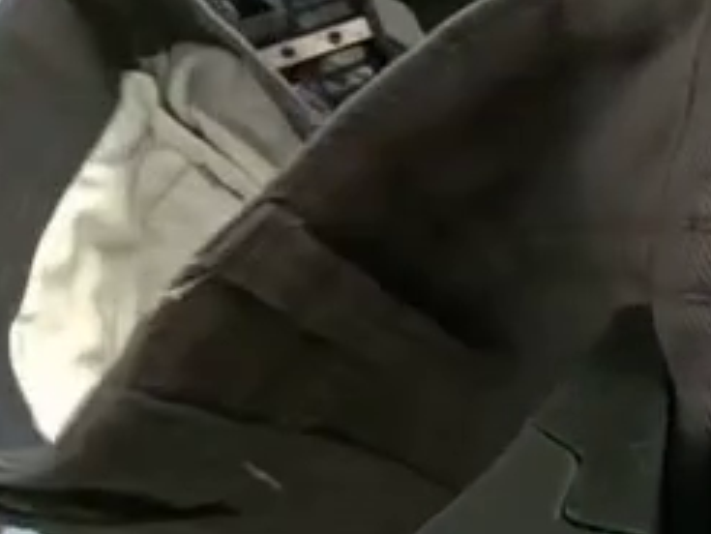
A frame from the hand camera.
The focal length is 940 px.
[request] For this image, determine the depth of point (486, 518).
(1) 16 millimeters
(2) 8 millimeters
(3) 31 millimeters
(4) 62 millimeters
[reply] 4
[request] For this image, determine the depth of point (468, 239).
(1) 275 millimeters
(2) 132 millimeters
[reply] 2
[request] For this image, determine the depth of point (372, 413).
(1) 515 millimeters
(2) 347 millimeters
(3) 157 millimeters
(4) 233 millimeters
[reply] 3
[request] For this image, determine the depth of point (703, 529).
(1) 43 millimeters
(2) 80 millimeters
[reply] 2
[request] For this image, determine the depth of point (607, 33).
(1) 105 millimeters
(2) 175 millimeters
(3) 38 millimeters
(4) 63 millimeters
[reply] 1
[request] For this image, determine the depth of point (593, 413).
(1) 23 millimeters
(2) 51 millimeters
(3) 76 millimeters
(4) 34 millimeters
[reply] 3
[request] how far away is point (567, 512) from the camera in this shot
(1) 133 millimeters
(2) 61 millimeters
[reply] 2
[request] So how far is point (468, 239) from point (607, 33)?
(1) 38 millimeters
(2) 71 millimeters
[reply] 1
